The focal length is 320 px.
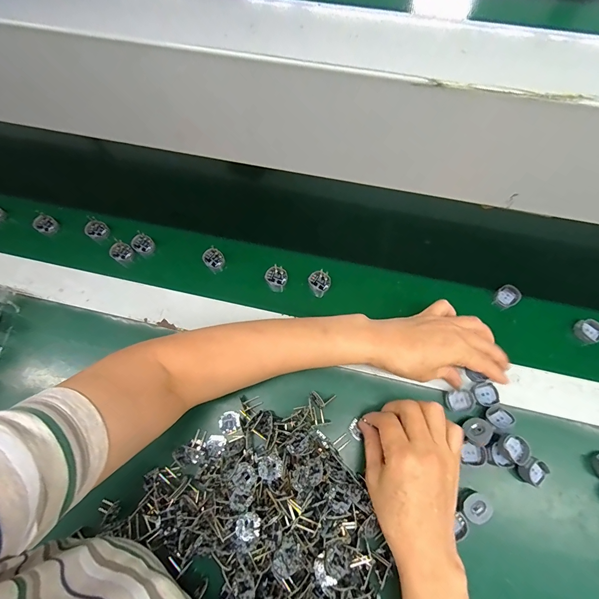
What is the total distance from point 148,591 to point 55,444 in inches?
5.41

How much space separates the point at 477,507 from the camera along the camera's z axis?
0.32m

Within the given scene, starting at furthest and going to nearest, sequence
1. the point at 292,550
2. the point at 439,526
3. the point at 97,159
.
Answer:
the point at 97,159 → the point at 292,550 → the point at 439,526

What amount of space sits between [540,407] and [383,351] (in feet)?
0.67

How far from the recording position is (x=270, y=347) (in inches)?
12.01

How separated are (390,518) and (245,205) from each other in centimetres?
65.5

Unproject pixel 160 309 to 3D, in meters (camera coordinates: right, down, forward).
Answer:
(-0.179, 0.013, 0.411)

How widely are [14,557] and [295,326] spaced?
252 mm

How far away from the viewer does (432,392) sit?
0.37m

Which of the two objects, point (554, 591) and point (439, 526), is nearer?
point (439, 526)

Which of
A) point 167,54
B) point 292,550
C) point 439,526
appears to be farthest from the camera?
point 292,550

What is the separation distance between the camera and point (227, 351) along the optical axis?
29.7 centimetres

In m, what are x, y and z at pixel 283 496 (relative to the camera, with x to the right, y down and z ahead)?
(-0.016, 0.199, 0.321)

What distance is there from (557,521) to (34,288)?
0.67 m

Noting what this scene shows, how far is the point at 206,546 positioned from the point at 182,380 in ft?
0.57

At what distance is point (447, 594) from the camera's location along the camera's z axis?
24.9 centimetres

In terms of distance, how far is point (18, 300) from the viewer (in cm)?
41.2

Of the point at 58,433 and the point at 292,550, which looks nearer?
the point at 58,433

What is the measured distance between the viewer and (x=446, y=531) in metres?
0.27

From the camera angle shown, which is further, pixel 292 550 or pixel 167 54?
pixel 292 550

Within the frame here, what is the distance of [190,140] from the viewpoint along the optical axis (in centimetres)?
17.5

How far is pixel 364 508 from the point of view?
0.980 feet

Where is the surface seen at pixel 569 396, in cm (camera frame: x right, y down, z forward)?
(30.6, 11.0, 36.1)
